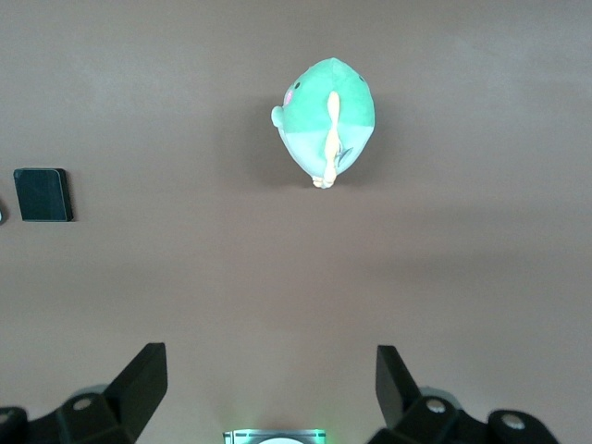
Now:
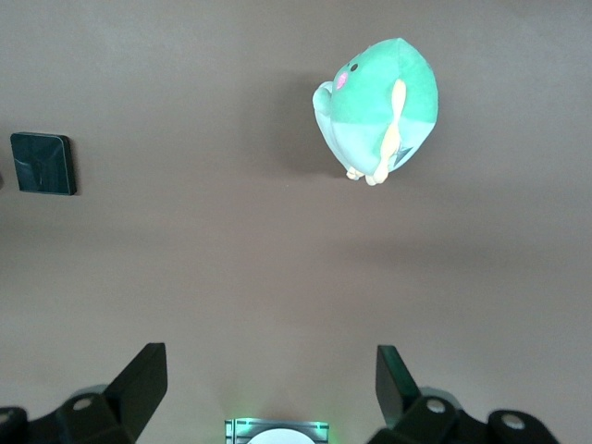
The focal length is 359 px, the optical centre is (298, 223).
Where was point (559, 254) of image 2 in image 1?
[525, 245]
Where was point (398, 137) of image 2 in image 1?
[337, 140]
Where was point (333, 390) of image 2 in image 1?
[326, 396]
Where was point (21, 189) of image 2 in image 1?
[24, 218]
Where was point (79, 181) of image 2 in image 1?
[75, 208]
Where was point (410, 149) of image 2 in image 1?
[350, 150]
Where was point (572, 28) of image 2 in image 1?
[500, 39]
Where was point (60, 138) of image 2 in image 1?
[57, 171]
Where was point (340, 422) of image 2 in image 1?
[337, 428]
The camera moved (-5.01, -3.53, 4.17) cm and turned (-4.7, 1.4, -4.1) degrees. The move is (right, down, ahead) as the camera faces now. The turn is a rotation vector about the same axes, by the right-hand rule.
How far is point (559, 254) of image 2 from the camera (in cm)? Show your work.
In image 1: (525, 245)
Lens distortion: small
With the camera's turn undone = (525, 245) rotated by (4.7, -1.4, 4.1) degrees = (511, 231)
Parallax in x = 511 − 559 = -48 px
Pixels from centre = 511 − 298 = 213 px
Depth = (focal length × move right − pixels from centre × move ahead) / parallax = (359 × (-5.01) − 213 × 4.17) / (-48) = (-1798.59 − 888.21) / (-48) = -2686.8 / (-48) = 56.0 cm
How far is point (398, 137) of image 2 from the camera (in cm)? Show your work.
In image 1: (337, 140)
Lens distortion: small
With the camera's turn undone = (337, 140) rotated by (4.7, -1.4, 4.1) degrees = (336, 111)
Parallax in x = 336 − 398 = -62 px
Pixels from centre = 336 − 298 = 38 px
Depth = (focal length × move right − pixels from centre × move ahead) / parallax = (359 × (-5.01) − 38 × 4.17) / (-62) = (-1798.59 − 158.46) / (-62) = -1957.05 / (-62) = 31.6 cm
